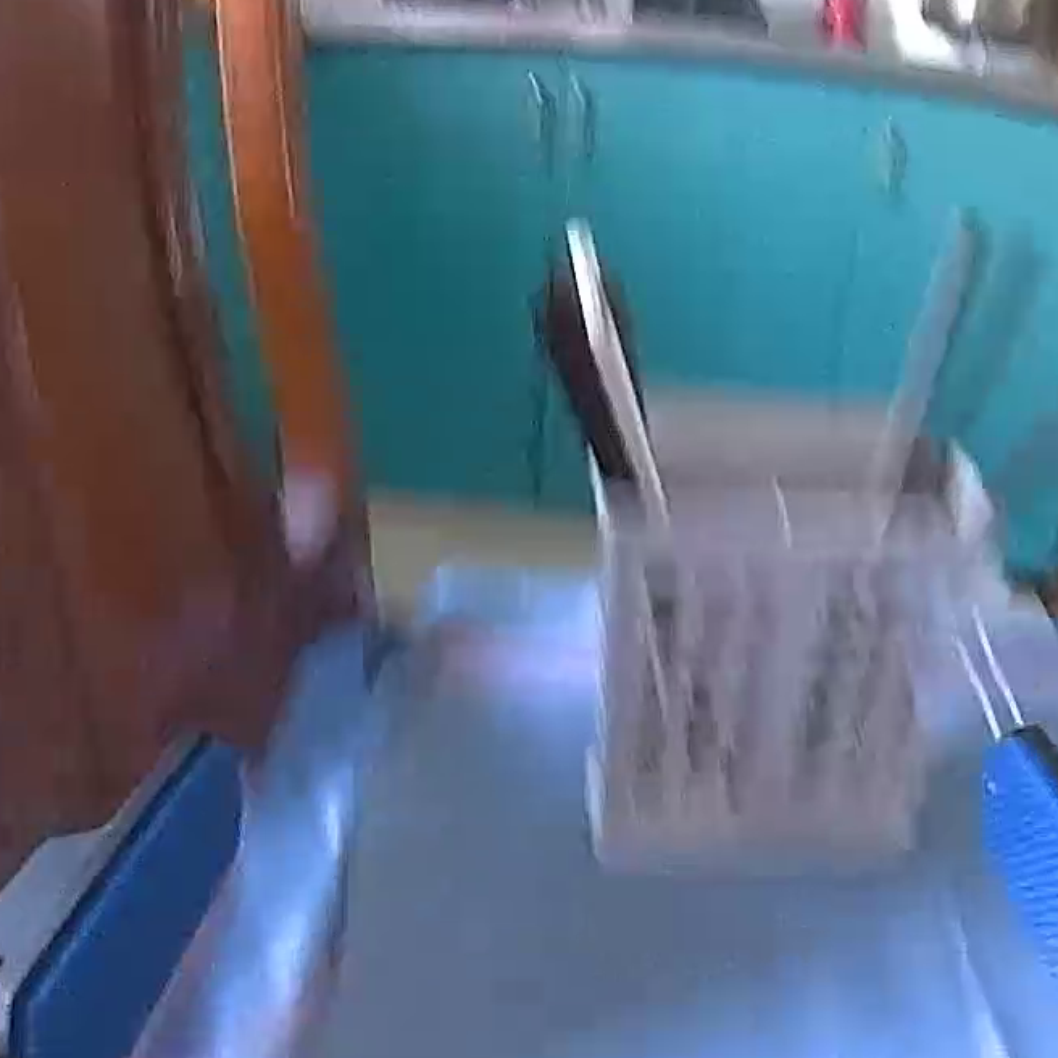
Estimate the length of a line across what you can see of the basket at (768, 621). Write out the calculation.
True size ≈ 12.4 cm
Opposite edges: (604, 631), (948, 637)
Size in the image = √((948 − 604)² + (637 − 631)²) = 344 px
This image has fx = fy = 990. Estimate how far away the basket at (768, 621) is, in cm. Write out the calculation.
Depth = focal length × true size ÷ size in the image = 990 × 12.4 ÷ 344 = 35.7 cm
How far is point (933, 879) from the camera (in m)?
0.359
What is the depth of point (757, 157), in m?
1.304
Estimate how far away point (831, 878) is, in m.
0.363
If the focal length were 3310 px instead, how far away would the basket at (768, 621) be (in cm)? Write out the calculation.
Depth = focal length × true size ÷ size in the image = 3310 × 12.4 ÷ 344 = 119.3 cm
